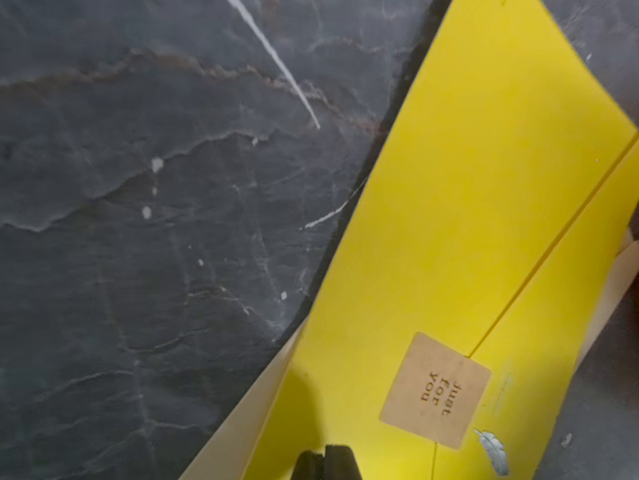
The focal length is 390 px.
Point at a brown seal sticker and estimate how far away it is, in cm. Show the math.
Location: (438, 387)
Edge pixels: (418, 434), (453, 350)
Apparent size = √((453 − 418)² + (434 − 350)²) = 91 px
True size ≈ 2.8 cm
Depth = focal length × true size ÷ apparent size = 390 × 2.8 ÷ 91 = 12.0 cm
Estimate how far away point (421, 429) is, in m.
0.124
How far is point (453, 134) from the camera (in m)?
0.113
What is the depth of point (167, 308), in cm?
8.7
